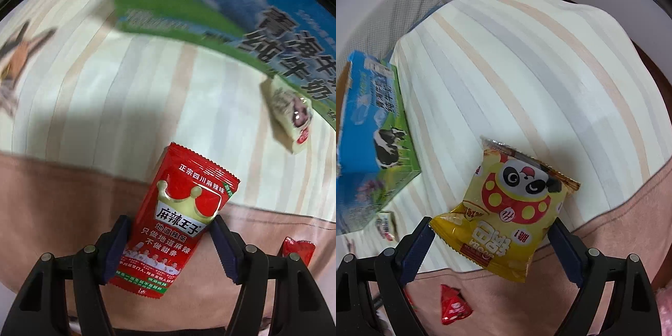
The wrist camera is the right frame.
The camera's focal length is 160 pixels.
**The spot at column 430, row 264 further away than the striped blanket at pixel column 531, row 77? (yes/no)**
yes

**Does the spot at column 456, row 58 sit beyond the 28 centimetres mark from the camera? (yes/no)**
no

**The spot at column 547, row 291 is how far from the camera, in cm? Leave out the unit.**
12.2

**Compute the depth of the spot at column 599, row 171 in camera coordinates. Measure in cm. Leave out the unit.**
10.4

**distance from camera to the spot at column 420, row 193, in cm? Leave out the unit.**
16.0

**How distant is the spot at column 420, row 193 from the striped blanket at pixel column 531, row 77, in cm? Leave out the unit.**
16.2

